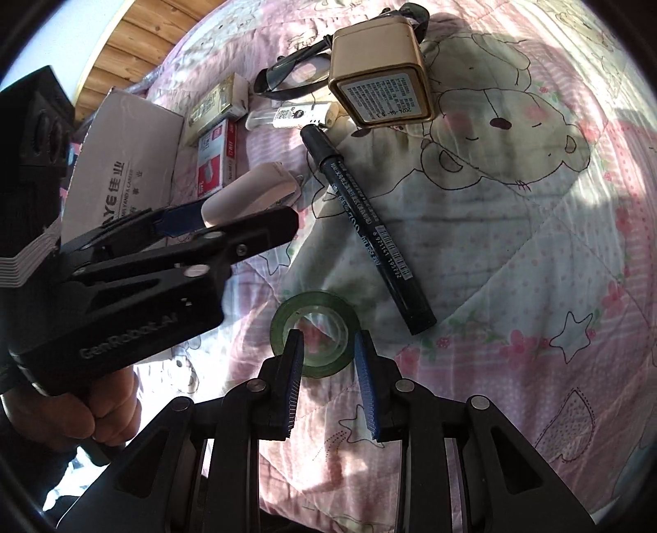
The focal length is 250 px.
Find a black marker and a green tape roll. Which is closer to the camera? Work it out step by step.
Black marker: at (366, 230), depth ~ 12.1 cm
Green tape roll: at (314, 332), depth ~ 14.2 cm
Depths: 12.1 < 14.2
Closer: black marker
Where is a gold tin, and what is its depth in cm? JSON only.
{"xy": [380, 72], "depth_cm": 8.7}
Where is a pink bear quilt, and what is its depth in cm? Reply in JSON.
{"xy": [513, 230], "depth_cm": 9.5}
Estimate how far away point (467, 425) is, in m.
0.058
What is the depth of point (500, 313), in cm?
9.7
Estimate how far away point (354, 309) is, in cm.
13.2
